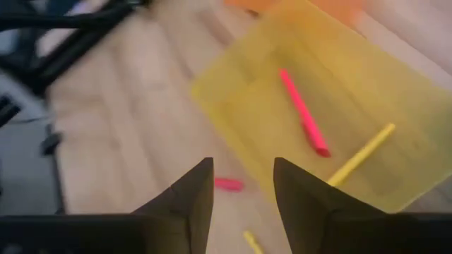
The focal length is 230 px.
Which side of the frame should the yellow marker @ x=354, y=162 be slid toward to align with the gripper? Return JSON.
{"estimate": "left"}
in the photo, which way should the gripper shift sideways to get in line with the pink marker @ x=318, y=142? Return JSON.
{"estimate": "right"}
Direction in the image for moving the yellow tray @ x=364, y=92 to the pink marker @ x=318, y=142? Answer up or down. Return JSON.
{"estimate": "down"}
